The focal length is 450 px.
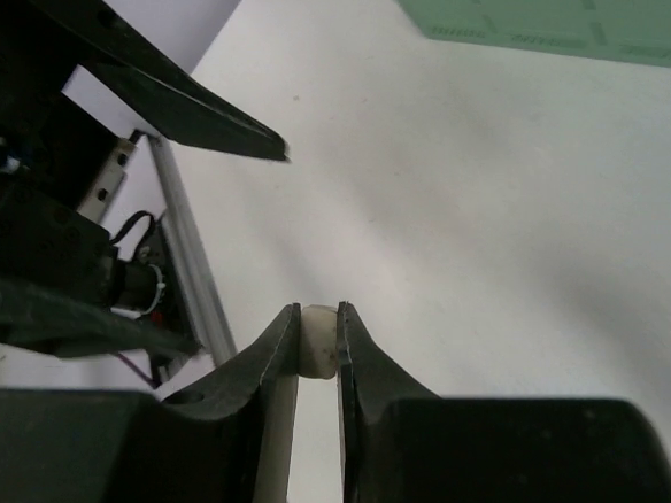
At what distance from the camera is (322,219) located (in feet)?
1.434

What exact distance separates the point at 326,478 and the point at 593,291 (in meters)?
0.247

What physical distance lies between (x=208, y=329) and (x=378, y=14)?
0.383m

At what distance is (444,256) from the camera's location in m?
0.344

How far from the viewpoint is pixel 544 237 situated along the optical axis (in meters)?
0.299

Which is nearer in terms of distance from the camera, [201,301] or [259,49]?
[201,301]

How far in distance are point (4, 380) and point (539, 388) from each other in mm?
1061

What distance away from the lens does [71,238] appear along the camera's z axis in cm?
19.8

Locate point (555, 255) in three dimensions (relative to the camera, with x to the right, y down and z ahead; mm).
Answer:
(144, 3, 291)

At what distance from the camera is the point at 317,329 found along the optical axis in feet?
0.434

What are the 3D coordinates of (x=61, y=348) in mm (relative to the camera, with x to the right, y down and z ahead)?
(-113, 40, 183)

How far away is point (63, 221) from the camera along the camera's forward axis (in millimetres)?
195

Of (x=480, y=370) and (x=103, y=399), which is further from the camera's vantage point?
(x=480, y=370)

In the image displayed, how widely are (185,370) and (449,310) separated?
33.7 centimetres

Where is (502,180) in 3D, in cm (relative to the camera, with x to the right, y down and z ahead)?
(12.2, -5.1, 32.8)

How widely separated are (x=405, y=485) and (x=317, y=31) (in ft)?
1.819

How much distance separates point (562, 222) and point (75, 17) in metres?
0.284

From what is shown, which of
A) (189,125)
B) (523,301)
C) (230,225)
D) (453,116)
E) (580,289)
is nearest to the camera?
(189,125)

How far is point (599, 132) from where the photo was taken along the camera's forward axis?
11.53 inches

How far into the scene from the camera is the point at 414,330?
34.4 cm

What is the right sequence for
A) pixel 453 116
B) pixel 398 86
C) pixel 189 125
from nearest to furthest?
pixel 189 125, pixel 453 116, pixel 398 86

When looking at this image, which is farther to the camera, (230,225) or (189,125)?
(230,225)

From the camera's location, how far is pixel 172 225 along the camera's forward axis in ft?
2.031
